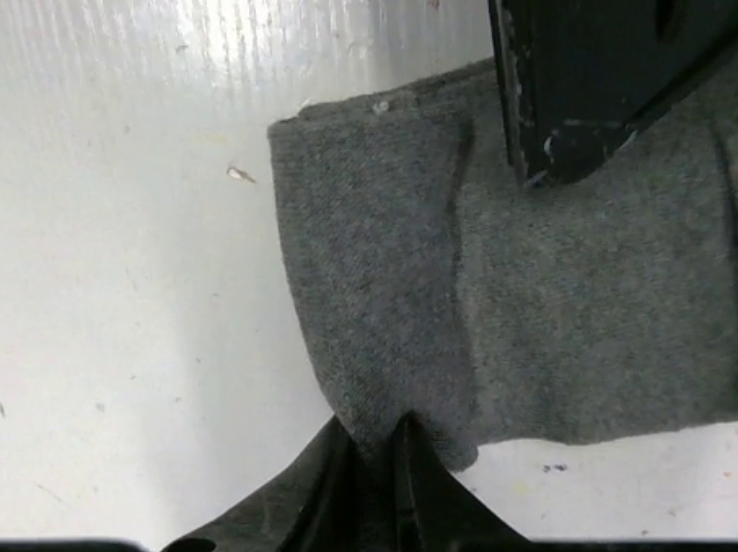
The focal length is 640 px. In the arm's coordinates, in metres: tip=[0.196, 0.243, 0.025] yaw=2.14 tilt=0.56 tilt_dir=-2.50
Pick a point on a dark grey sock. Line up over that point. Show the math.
Dark grey sock: pixel (686, 287)
Where the gripper would land: (374, 428)
Gap right in the image ≈ 0.070 m
Gap up in the image ≈ 0.032 m
Image right, in the arm's axes = (cos(yaw), sin(yaw)) = (cos(2.14), sin(2.14)) = (-0.539, 0.842)
Image up, in the arm's axes = (-sin(yaw), cos(yaw)) = (-0.842, -0.539)
Move = gap right × image right + gap up × image up = 0.070 × (-0.539, 0.842) + 0.032 × (-0.842, -0.539) = (-0.065, 0.042) m
New position = tip + move = (0.196, 0.243) + (-0.065, 0.042) = (0.131, 0.285) m
Length of the move = √((-0.065)² + 0.042²) = 0.077 m
Lined up before the move (within 0.02 m)? 0.077 ≥ 0.02, so no
